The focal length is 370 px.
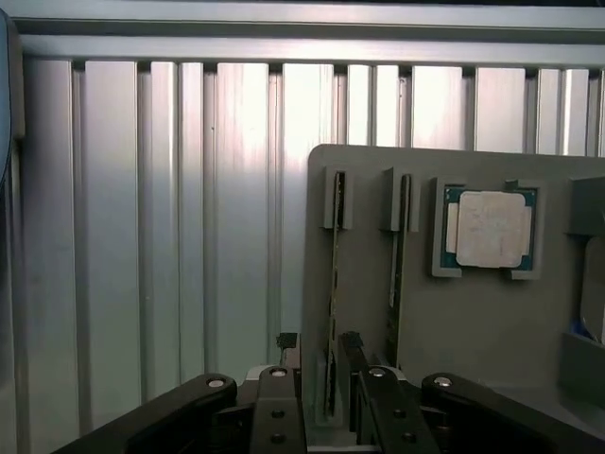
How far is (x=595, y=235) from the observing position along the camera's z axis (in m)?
0.208

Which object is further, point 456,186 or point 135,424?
point 456,186

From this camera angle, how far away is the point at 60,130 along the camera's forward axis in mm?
226

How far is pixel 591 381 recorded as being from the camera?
8.13 inches

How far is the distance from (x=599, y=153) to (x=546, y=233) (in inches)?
2.48

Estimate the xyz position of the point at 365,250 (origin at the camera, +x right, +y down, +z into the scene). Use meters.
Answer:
(0.039, 0.011, 0.225)

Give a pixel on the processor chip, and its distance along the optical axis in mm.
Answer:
[490, 231], 212 mm

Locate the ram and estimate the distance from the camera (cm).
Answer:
(333, 284), 19.6 cm

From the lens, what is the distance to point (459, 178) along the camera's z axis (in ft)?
0.701

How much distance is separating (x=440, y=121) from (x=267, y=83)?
0.110 m

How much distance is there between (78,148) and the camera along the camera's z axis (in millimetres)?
227

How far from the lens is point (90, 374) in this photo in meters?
0.232

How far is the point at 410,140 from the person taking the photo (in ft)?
0.753

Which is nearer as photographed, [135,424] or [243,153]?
[135,424]

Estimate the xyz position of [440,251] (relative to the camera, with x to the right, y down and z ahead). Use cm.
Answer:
(8.1, 1.1, 21.5)

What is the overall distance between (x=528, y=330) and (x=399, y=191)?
0.404ft

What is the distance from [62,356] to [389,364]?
0.202 m

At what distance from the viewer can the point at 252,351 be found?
0.233 meters
